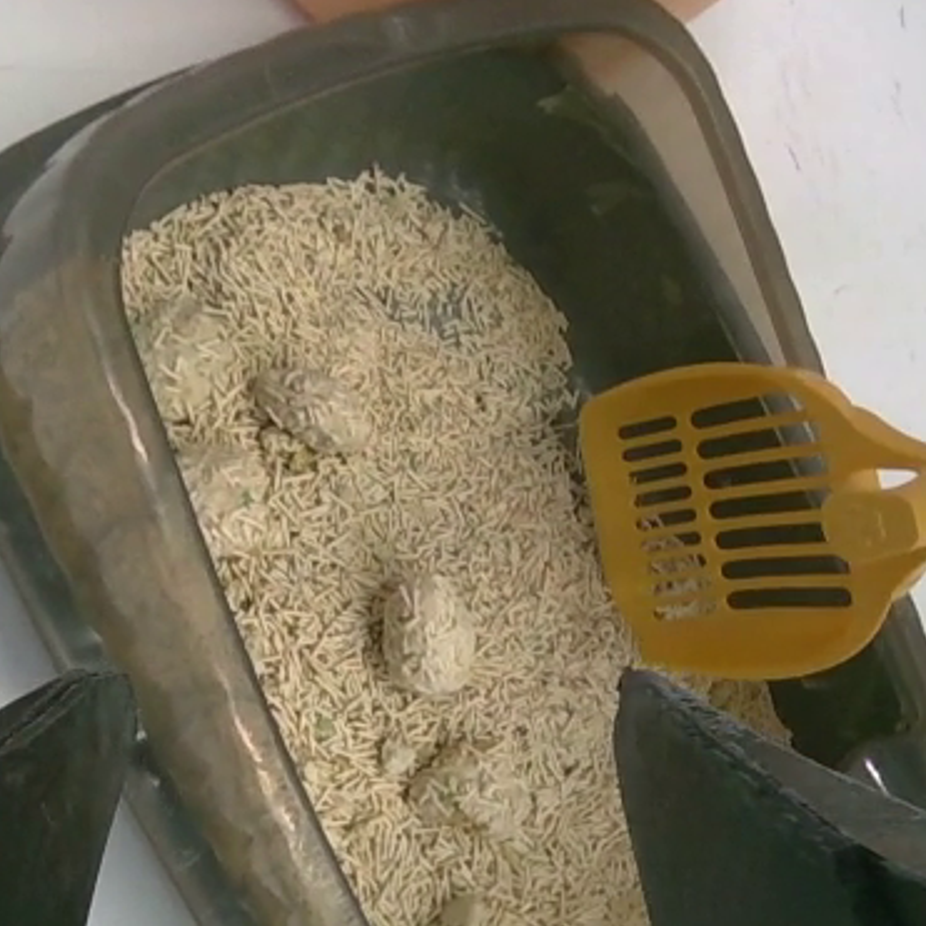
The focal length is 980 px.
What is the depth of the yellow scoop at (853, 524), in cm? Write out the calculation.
Physical size ≈ 7.5 cm
Opposite edges: (829, 665), (873, 414)
Size in pixels = √((873 − 829)² + (665 − 414)²) = 255 px
Distance = focal length × physical size ÷ size in pixels = 980 × 7.5 ÷ 255 = 28.8 cm
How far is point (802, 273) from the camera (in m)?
0.467
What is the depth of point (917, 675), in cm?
33.5
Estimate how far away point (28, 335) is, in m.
0.206
